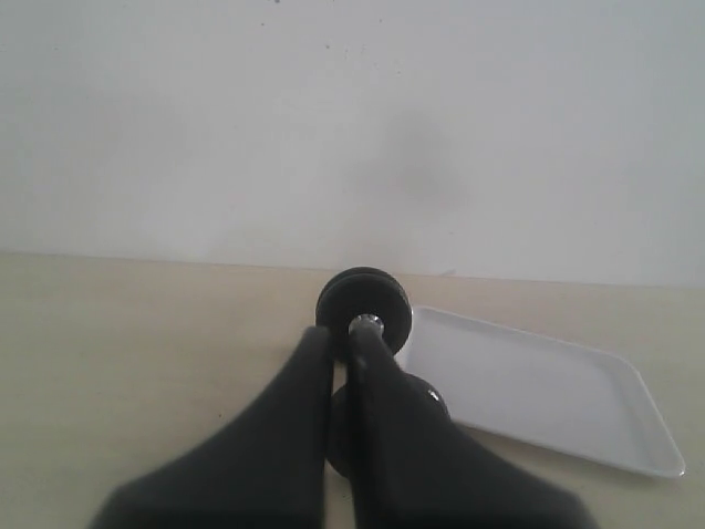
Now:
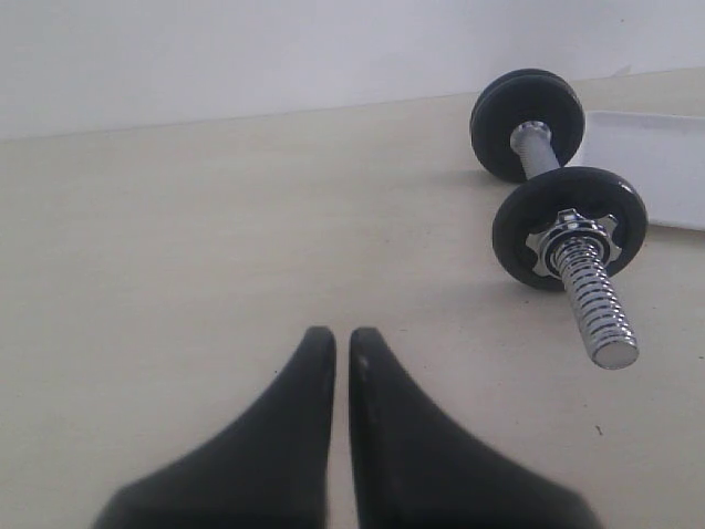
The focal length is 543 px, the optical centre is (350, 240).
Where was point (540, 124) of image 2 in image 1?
[375, 318]
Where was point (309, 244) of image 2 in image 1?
[136, 409]
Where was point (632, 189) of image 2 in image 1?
[438, 396]
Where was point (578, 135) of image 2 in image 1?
[405, 332]
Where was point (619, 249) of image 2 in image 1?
hidden
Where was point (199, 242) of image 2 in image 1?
[8, 394]
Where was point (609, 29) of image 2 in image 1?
[440, 238]
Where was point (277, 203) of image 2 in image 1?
[110, 357]
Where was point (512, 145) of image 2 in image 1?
[350, 332]
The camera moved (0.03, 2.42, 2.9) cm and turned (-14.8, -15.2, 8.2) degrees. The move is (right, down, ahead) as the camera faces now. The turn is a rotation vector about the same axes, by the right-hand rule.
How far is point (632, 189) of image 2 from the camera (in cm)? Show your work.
In image 1: (438, 396)
Lens distortion: small
With the camera's turn undone = (438, 396) rotated by (14.8, 15.2, -8.2) degrees = (603, 233)
Parallax in y = 233 − 189 = 44 px
Pixels from centre = 233 − 240 = -7 px
Depth = (focal length × move down − pixels from centre × move ahead) ÷ parallax = (543 × 2.42 − (-7) × 2.9) ÷ 44 = (1314.06 − (-20.3)) ÷ 44 = 1334.36 ÷ 44 = 30.3 cm
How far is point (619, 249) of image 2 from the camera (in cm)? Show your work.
In image 1: hidden, so can't triangulate
Estimated depth ≈ 31.8 cm
